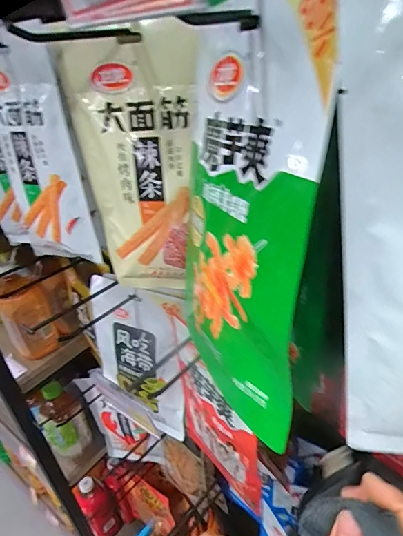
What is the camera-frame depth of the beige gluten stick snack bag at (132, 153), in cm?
37.1
